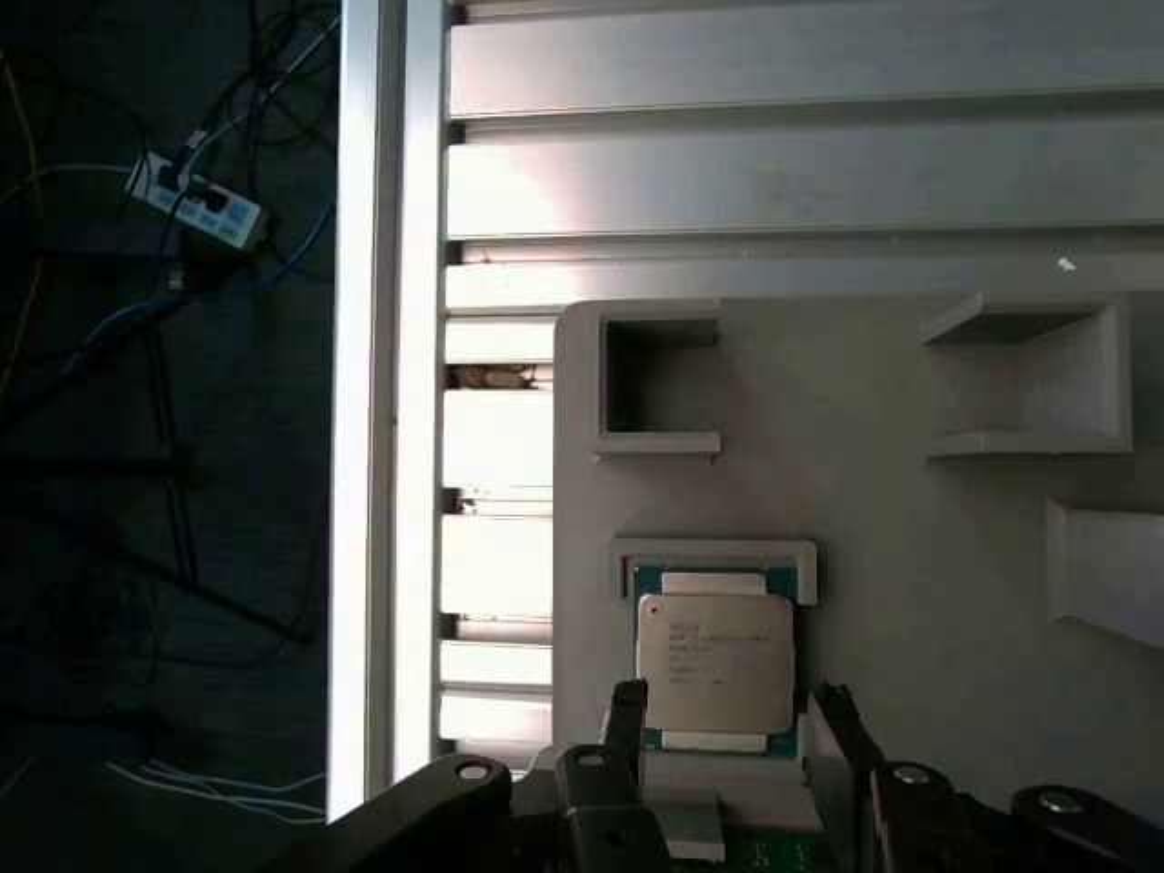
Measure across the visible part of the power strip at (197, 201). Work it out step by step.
Actual size ≈ 23.1 cm
Edges: (133, 170), (262, 234)
Size in the image = sqrt((262 - 133)^2 + (234 - 170)^2) = 144 px
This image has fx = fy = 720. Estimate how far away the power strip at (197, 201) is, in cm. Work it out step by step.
Distance = focal length * actual size / size in the image = 720 * 23.1 / 144 = 115.5 cm
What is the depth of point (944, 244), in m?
0.212
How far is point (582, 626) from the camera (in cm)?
21.6
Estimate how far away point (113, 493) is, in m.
1.129
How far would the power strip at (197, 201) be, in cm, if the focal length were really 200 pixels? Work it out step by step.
Distance = focal length * actual size / size in the image = 200 * 23.1 / 144 = 32.1 cm
